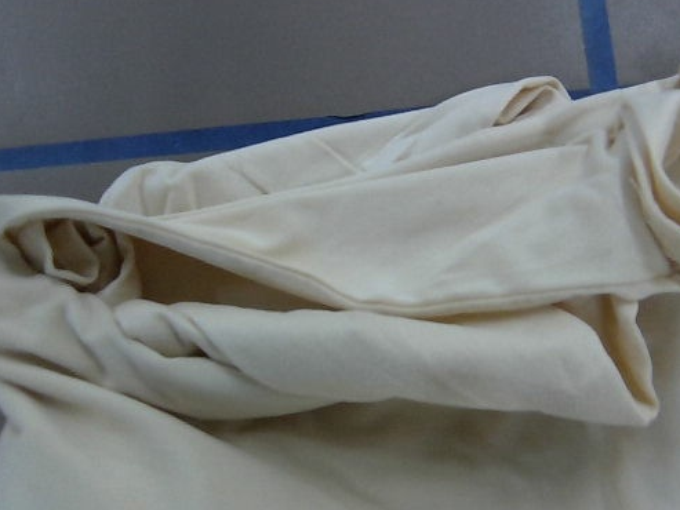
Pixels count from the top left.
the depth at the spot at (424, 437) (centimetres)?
21.4 cm.

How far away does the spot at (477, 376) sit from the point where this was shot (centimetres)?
17.4 cm.

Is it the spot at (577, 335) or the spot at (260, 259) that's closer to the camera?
The spot at (577, 335).

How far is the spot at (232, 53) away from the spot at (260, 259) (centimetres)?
10.4 cm.

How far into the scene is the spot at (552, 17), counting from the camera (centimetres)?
23.7 cm.

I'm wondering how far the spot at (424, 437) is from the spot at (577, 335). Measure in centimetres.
6.9 cm.

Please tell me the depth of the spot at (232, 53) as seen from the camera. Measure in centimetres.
26.1 cm.

